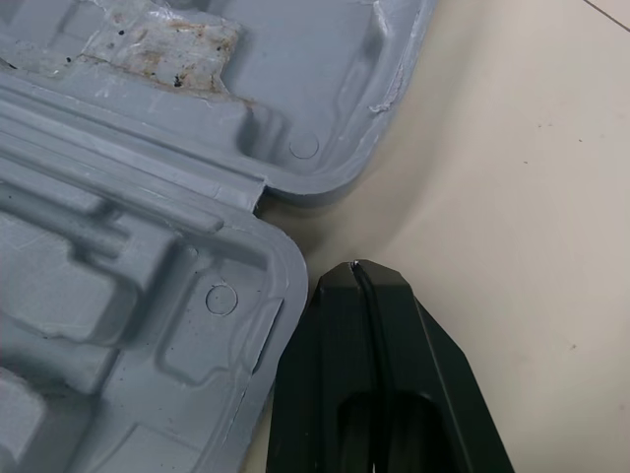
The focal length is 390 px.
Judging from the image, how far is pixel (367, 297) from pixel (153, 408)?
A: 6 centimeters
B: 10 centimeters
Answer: A
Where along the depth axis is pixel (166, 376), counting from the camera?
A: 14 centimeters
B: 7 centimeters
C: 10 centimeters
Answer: C
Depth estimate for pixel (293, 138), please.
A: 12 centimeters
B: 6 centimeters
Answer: A
